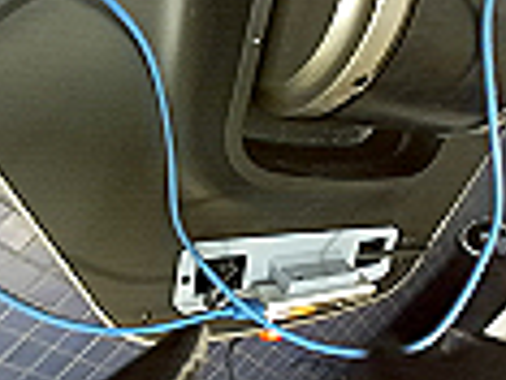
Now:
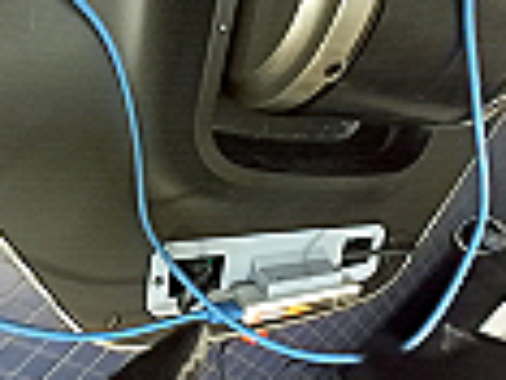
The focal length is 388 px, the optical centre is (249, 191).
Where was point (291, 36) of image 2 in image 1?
[321, 52]
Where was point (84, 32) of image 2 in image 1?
[124, 44]
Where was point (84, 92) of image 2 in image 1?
[123, 101]
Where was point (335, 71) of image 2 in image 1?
[361, 83]
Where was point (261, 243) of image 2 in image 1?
[282, 244]
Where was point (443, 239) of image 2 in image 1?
[448, 241]
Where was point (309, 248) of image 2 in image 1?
[326, 248]
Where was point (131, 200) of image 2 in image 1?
[163, 201]
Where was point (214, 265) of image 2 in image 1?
[238, 265]
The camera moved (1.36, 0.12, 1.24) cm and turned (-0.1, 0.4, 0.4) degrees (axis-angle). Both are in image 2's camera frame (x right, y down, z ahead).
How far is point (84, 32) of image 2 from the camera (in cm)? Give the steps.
Match in image 1: (124, 44)
Lens distortion: small
Corrected for the turn = (124, 44) rotated by (0.1, -0.4, -0.4) degrees = (120, 44)
Shift in x = 120 - 84 = 36 px
Pixels from centre = 120 - 249 = -129 px
Depth = (focal length * move right - pixels from centre * move ahead) / shift = (388 * 1.36 - (-129) * 1.24) / 36 = (527.68 - (-159.96)) / 36 = 687.64 / 36 = 19.1 cm
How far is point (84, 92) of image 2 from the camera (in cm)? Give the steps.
Match in image 1: (123, 101)
Lens distortion: small
Corrected for the turn = (123, 101) rotated by (0.1, -0.4, -0.4) degrees = (119, 101)
Shift in x = 119 - 84 = 35 px
Pixels from centre = 119 - 249 = -130 px
Depth = (focal length * move right - pixels from centre * move ahead) / shift = (388 * 1.36 - (-130) * 1.24) / 35 = (527.68 - (-161.2)) / 35 = 688.88 / 35 = 19.7 cm
